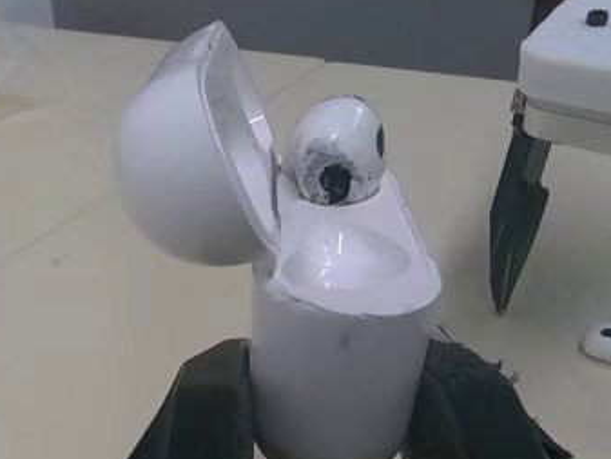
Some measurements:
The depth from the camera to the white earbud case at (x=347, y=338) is 7.2 cm.
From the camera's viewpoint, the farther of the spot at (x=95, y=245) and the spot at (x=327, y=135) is the spot at (x=95, y=245).
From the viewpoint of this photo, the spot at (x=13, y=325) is 27.4 cm away.
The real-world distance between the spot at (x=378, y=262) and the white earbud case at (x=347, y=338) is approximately 0.9 cm.
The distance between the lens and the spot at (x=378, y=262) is 7.5 cm.
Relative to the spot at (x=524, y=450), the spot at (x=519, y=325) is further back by 20.7 cm.
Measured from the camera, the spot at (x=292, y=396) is 7.7 cm away.
